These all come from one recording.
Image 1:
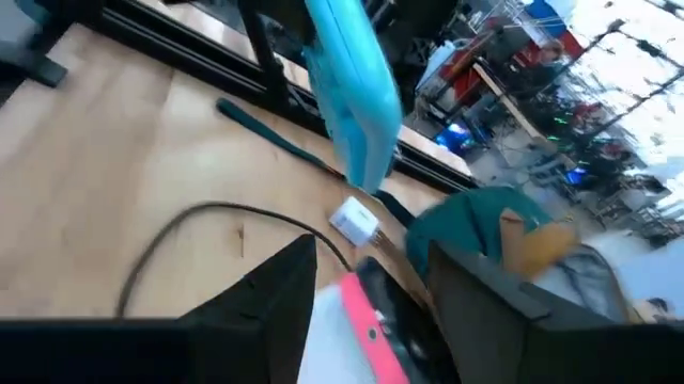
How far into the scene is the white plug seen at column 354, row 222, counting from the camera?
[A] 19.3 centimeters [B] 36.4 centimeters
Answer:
[B]
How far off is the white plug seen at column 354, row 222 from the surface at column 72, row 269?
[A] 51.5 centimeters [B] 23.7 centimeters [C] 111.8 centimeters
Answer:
[B]
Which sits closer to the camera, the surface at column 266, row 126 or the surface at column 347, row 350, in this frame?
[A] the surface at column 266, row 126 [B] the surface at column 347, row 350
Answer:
[B]
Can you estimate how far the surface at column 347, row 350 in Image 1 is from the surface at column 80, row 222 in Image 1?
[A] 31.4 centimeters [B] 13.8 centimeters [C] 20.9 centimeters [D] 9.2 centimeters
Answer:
[C]
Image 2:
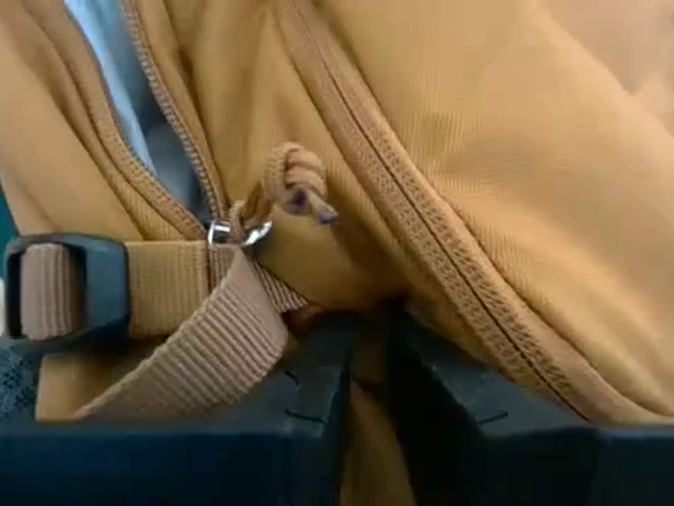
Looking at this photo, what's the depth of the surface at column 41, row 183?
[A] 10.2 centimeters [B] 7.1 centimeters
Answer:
[A]
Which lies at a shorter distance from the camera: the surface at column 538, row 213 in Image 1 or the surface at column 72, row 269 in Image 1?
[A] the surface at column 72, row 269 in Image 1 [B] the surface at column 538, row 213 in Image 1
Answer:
[A]
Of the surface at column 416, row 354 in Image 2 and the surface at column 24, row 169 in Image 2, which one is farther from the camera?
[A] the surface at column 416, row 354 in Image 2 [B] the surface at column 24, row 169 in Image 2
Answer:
[B]
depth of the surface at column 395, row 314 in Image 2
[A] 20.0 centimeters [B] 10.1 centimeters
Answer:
[B]
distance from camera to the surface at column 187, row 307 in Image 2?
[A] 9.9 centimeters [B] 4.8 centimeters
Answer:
[A]
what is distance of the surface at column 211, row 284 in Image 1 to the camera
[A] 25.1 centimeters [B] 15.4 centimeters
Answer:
[A]
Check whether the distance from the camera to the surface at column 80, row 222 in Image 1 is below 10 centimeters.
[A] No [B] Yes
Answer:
[A]
